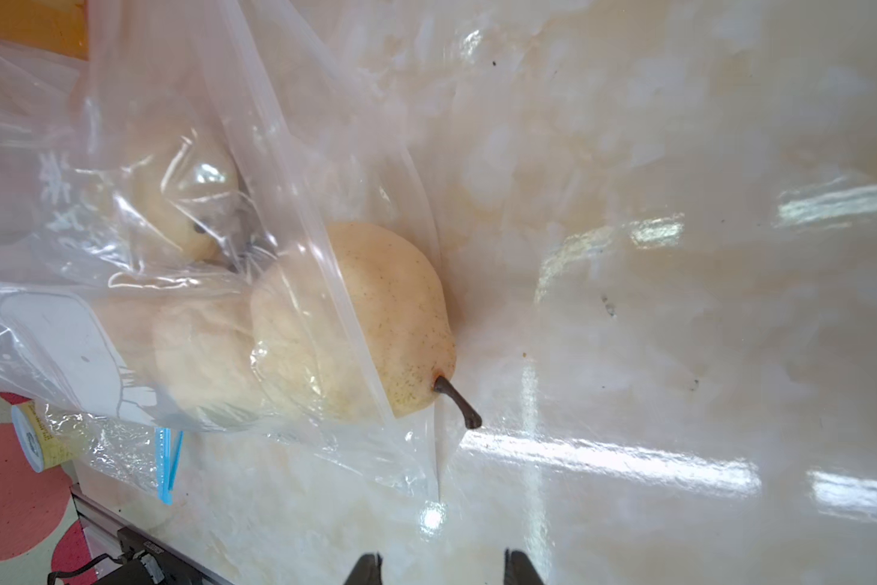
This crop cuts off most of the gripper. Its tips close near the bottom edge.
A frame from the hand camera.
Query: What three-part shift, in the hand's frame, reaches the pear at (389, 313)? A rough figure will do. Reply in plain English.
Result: It's 2 centimetres to the left, 4 centimetres up and 6 centimetres forward.
